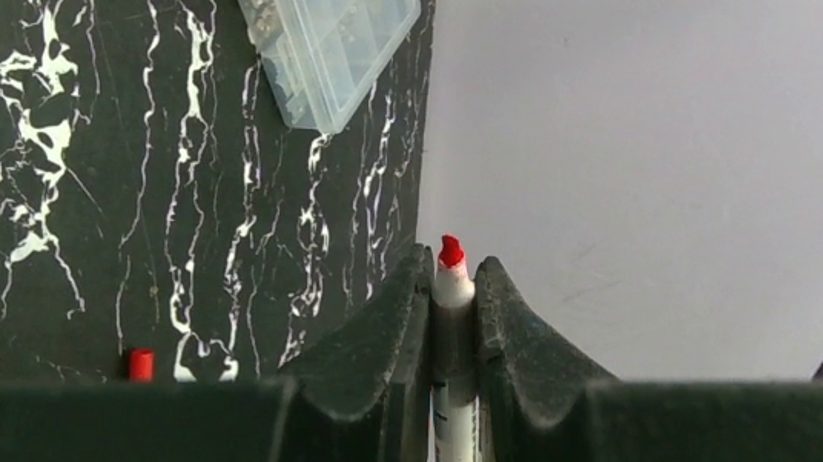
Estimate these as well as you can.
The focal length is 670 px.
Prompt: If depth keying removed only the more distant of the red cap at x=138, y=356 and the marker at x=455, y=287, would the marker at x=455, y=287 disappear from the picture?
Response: no

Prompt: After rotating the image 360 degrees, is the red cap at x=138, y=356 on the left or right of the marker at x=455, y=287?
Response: left

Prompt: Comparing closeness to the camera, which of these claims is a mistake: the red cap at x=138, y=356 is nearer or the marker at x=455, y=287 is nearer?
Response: the red cap is nearer

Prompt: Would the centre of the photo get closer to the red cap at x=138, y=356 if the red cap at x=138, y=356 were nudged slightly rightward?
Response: yes

